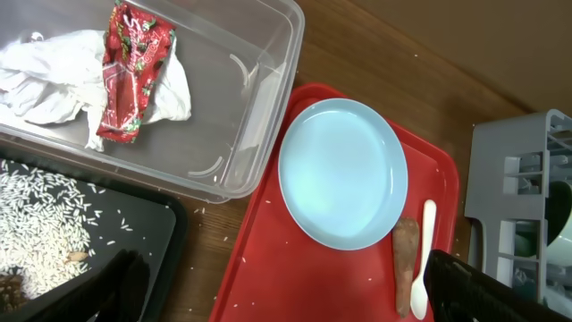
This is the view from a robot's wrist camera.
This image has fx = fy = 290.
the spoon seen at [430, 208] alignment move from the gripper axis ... right: 20.5 centimeters; down: 16.8 centimeters
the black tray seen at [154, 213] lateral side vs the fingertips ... left
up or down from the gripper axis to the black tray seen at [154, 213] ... down
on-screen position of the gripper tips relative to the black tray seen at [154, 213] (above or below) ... below
